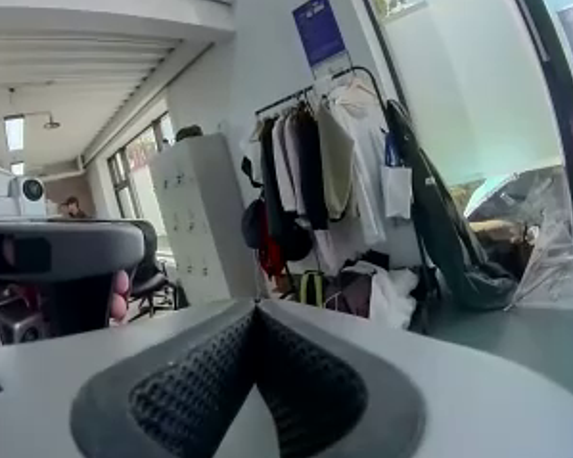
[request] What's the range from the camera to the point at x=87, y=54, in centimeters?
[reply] 197.3 centimeters
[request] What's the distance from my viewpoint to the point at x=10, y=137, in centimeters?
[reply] 224.6 centimeters
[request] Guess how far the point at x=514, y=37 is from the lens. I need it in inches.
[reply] 50.3 inches
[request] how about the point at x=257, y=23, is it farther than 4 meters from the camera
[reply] No
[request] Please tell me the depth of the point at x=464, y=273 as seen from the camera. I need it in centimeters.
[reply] 146.2 centimeters
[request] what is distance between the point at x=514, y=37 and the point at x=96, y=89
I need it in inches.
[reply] 158.5 inches
